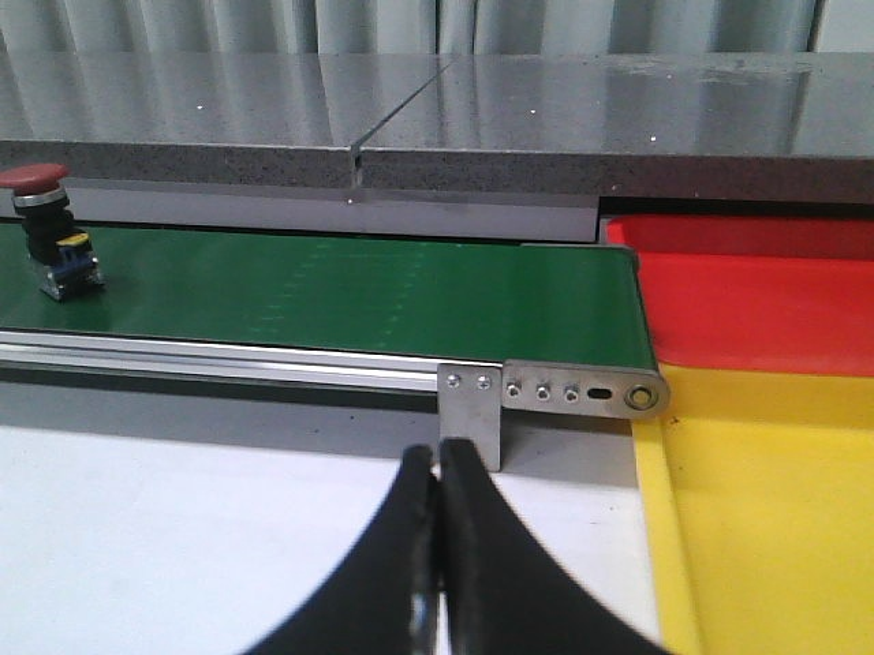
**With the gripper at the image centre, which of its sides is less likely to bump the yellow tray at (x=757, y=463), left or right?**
Left

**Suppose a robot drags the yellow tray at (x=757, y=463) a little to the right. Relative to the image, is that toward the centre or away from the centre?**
Away from the centre

